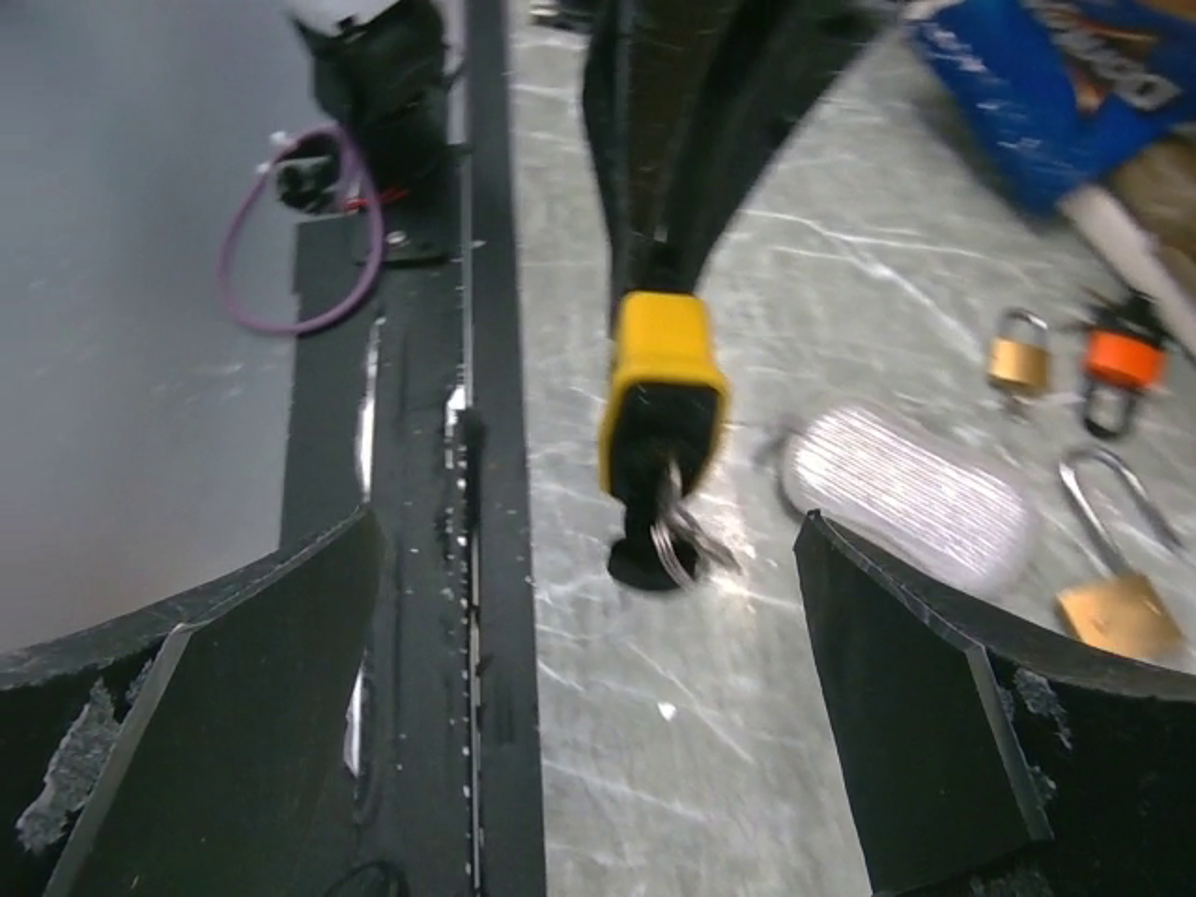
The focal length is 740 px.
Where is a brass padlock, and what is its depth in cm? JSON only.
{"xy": [1019, 363], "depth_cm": 48.6}
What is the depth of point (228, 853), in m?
0.093
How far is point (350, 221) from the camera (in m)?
0.551
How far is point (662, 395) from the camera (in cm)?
17.0
